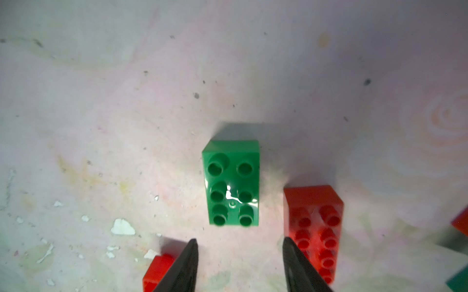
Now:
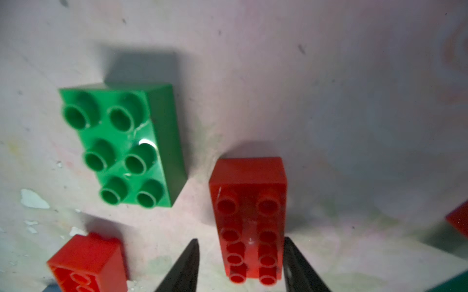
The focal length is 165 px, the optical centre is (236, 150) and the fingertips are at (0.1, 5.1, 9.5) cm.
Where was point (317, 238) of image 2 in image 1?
[356, 246]
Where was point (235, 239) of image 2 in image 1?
[307, 246]
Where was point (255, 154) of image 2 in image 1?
[310, 184]
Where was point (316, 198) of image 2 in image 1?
[354, 213]
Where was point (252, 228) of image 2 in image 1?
[318, 238]
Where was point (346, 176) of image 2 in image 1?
[376, 196]
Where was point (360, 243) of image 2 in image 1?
[389, 248]
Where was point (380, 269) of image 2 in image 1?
[406, 270]
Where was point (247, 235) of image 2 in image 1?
[314, 243]
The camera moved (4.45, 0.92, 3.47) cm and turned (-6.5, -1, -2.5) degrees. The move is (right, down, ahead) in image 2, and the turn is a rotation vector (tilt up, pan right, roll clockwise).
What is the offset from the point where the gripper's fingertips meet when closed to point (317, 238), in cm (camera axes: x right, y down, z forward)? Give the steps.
Match in image 1: (356, 246)
Lens distortion: small
Corrected for the turn = (356, 246) rotated by (6.5, 1, 2.5) degrees = (350, 228)
Shift in x = 350 - 317 = 33 px
Pixels from centre = 350 - 236 = 114 px
Depth = (focal length * move right - pixels from centre * move ahead) / shift = (165 * 4.45 - 114 * 3.47) / 33 = (734.25 - 395.58) / 33 = 338.67 / 33 = 10.3 cm
Right of the camera ≈ 5.2 cm
Down from the camera ≈ 5.0 cm
From the fingertips = (right, down, depth) - fingertips = (5.2, 5.0, 10.3) - (0.1, 5.1, 9.5) = (5.1, -0.1, 0.8) cm
Between the fingers? maybe
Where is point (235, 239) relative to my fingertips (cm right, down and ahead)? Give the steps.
Match in image 1: (307, 246)
Lens distortion: small
Corrected for the turn = (307, 246) rotated by (6.5, 1, 2.5) degrees = (303, 226)
Shift in x = 303 - 235 = 68 px
Pixels from centre = 303 - 236 = 67 px
Depth = (focal length * move right - pixels from centre * move ahead) / shift = (165 * 4.45 - 67 * 3.47) / 68 = (734.25 - 232.49) / 68 = 501.76 / 68 = 7.4 cm
Right of the camera ≈ 0.0 cm
Down from the camera ≈ 3.7 cm
From the fingertips = (right, down, depth) - fingertips = (0.0, 3.7, 7.4) - (0.1, 5.1, 9.5) = (-0.1, -1.4, -2.1) cm
Between the fingers? no
